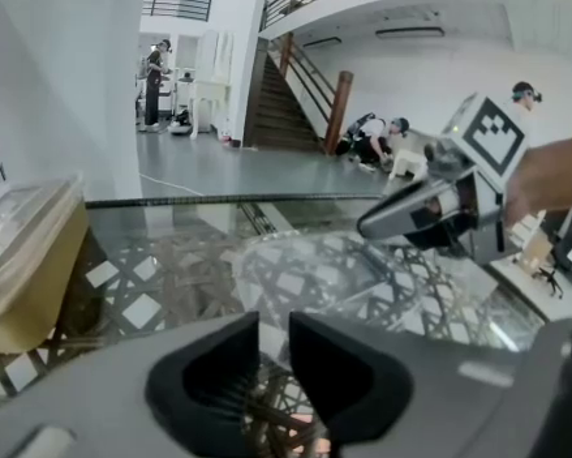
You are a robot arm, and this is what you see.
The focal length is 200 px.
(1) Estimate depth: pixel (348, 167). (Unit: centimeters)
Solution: around 266.6 cm
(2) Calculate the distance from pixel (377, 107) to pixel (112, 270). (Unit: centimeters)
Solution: around 450.6 cm
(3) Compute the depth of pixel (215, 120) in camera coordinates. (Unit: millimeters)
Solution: around 2840 mm
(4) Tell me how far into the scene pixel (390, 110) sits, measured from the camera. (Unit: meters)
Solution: around 3.173 m
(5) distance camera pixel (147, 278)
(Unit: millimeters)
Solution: around 141 mm
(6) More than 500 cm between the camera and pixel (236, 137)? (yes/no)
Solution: no
